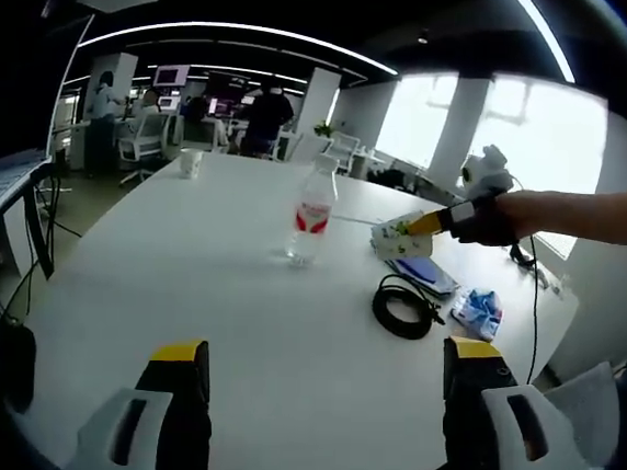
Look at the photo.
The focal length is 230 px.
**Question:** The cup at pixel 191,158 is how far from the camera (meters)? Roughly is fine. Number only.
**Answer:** 0.56

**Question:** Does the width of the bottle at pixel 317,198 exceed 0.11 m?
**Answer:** no

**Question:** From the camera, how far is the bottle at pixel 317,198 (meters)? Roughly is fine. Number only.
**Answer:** 0.32

